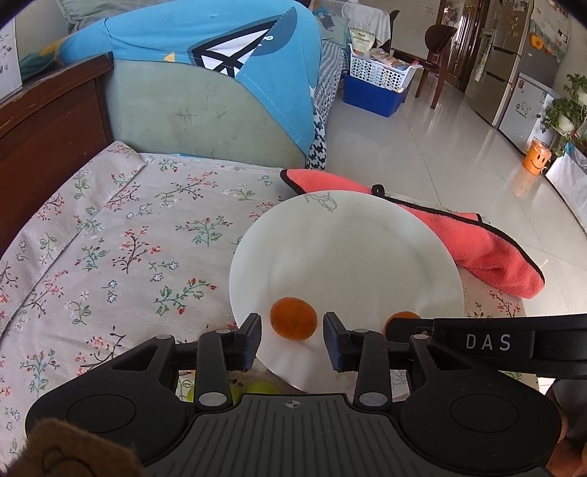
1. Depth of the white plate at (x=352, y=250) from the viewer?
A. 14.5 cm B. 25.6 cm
B.
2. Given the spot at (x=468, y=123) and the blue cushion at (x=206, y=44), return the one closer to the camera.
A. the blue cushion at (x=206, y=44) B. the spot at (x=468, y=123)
A.
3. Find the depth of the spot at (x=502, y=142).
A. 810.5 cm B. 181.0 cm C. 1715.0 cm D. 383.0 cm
B.
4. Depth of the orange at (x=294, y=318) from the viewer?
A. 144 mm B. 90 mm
A.
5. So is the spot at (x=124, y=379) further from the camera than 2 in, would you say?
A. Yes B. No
A.
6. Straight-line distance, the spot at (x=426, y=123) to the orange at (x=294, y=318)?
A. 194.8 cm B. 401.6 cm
A.
